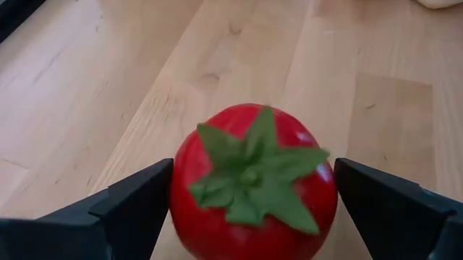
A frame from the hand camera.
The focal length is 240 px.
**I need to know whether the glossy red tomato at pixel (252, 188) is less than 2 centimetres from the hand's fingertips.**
no

